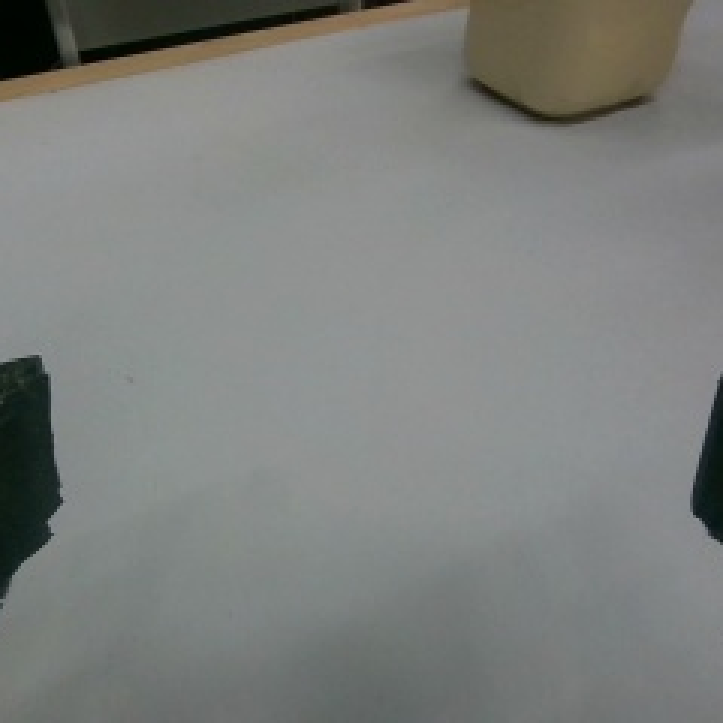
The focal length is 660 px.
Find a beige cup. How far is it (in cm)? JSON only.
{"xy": [576, 52], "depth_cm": 28.7}
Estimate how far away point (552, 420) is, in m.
0.178
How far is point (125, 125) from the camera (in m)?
0.328
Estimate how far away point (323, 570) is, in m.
0.148
